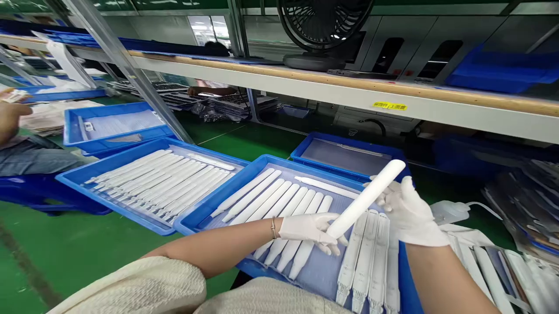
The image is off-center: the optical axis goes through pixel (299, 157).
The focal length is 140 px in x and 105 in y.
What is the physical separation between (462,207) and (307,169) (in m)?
0.52

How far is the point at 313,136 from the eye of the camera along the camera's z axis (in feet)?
2.88

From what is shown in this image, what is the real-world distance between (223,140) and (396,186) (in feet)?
3.93

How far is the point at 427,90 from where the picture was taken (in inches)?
8.15

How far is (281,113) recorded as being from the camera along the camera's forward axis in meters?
1.86

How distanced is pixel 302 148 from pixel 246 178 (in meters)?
0.39

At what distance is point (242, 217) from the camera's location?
403mm

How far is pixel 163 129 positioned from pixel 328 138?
920 mm

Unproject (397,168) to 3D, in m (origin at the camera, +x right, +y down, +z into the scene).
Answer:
(0.202, 0.031, 0.281)

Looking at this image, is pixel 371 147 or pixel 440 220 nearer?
pixel 440 220

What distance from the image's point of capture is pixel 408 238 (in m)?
0.24

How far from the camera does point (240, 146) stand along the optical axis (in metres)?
1.15

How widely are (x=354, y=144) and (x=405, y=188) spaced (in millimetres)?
636

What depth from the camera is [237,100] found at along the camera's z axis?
1.11 meters

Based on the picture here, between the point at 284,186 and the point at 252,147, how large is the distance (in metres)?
0.79

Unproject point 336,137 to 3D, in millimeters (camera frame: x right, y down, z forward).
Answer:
(238, -163, 868)

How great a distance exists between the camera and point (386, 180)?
0.28m

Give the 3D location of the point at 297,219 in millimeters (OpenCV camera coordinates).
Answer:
(-6, 178, 292)

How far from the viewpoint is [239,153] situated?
3.846 feet
